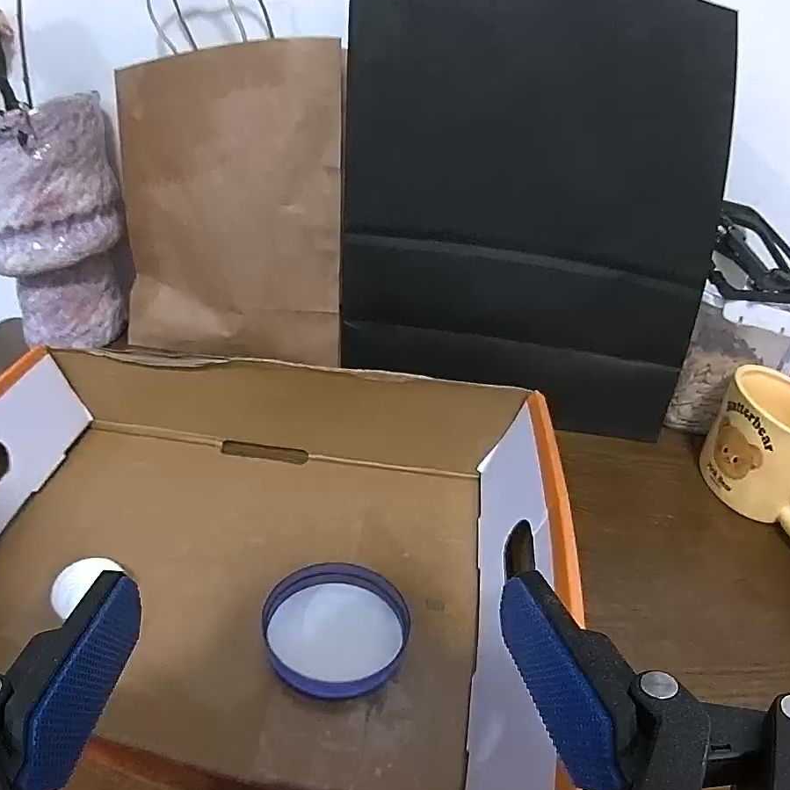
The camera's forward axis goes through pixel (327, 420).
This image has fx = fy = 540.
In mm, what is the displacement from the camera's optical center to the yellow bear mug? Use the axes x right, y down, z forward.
[289, 8, 258]

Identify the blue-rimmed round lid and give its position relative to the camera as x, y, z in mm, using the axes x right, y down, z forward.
[7, 93, 245]

